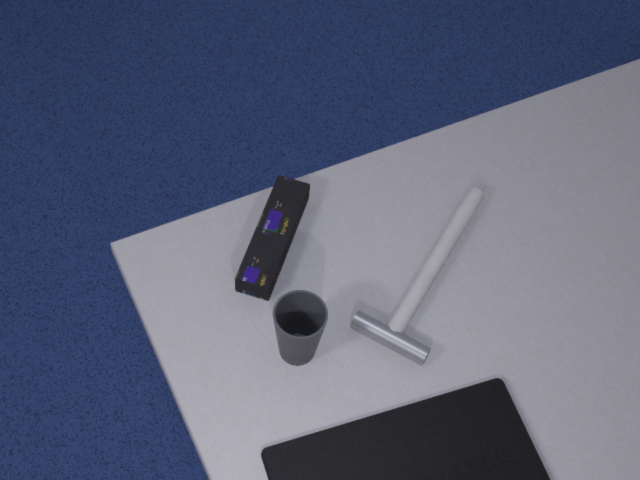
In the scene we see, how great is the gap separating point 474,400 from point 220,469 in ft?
1.11

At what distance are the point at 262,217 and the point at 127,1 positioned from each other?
178.3 centimetres

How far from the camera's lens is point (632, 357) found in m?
1.29

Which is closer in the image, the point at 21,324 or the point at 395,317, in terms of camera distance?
the point at 395,317

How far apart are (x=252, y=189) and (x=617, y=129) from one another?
3.980ft

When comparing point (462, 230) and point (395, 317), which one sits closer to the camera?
point (395, 317)

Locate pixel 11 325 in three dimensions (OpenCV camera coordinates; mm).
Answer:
(-745, 206, 2264)

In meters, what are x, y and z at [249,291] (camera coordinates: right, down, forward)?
(-0.097, 0.071, 1.293)

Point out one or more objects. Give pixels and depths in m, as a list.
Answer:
- hammer (419,289): 1.296 m

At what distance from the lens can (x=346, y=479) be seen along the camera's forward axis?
1157 mm

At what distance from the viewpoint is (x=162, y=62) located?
9.052 ft

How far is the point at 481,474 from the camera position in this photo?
46.06 inches

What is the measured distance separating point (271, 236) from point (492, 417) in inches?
15.24

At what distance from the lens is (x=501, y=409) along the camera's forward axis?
4.004ft

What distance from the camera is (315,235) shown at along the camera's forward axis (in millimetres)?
1365

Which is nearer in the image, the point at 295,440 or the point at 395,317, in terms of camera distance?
the point at 295,440

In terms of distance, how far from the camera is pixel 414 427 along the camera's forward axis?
120.0 centimetres

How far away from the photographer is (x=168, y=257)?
1329 mm
